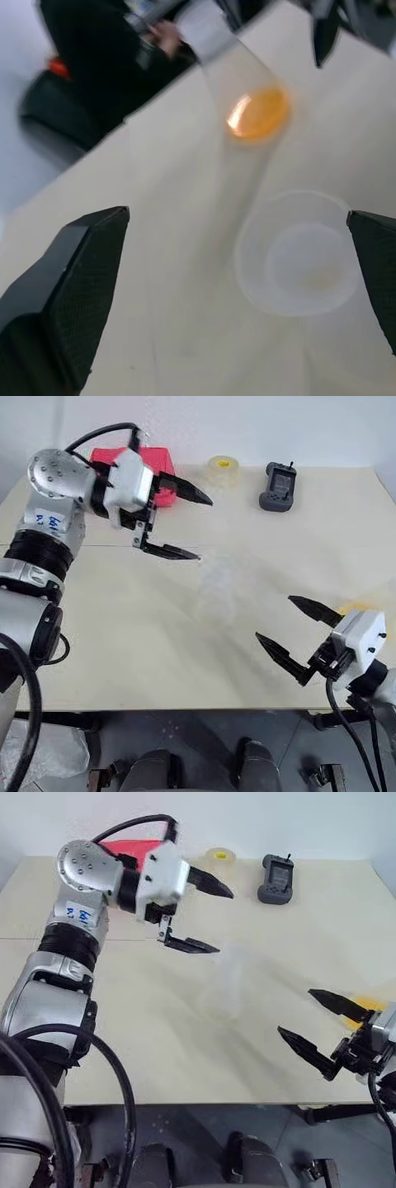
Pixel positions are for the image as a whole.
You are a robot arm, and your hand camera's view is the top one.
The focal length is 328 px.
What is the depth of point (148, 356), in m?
0.357
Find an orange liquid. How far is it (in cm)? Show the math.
Location: (256, 114)
Edges: (229, 126), (288, 103)
Apparent size = √((288 − 229)² + (126 − 103)²) = 63 px
Real size ≈ 9.1 cm
Depth = focal length × real size / apparent size = 328 × 9.1 / 63 = 47.4 cm
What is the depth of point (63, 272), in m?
0.062
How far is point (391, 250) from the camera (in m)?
0.078
